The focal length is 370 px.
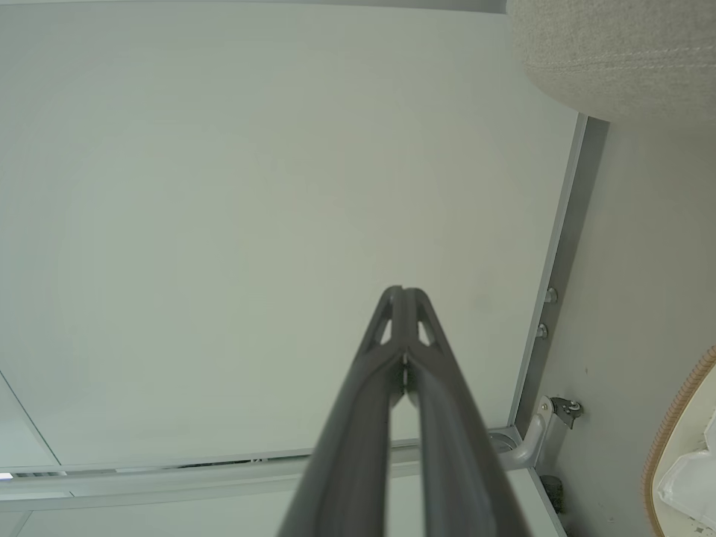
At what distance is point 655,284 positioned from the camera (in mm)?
564

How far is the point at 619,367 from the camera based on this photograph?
65.1 cm

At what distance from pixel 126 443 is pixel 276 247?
707 mm

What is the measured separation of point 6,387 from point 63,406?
12.0 centimetres

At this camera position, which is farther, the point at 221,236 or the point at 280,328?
the point at 280,328

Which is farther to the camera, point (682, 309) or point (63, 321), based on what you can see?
point (63, 321)

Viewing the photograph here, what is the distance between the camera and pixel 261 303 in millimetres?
782

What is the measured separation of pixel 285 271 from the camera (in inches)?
29.63

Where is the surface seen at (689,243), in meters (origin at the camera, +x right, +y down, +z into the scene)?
(0.500, -0.040, 0.498)

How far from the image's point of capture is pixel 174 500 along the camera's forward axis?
0.89 meters

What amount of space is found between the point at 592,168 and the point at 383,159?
0.44 metres

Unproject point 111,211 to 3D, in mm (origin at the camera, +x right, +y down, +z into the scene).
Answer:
(-434, -100, 687)

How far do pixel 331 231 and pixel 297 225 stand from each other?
63mm

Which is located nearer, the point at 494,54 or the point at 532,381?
the point at 494,54

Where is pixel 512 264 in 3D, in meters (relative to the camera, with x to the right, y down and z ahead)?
(0.334, -0.011, 0.766)

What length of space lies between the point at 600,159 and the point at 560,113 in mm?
161

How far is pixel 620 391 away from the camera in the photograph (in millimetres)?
647

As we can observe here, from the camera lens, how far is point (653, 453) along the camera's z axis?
0.38 meters

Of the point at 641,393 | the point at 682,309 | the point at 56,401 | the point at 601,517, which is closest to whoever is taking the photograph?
the point at 682,309

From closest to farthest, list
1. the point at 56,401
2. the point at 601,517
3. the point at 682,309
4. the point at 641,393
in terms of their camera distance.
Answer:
1. the point at 682,309
2. the point at 641,393
3. the point at 601,517
4. the point at 56,401

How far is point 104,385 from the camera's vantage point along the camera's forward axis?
0.87 meters

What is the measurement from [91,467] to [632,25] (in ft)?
4.48

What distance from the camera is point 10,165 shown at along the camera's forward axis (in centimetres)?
64.5
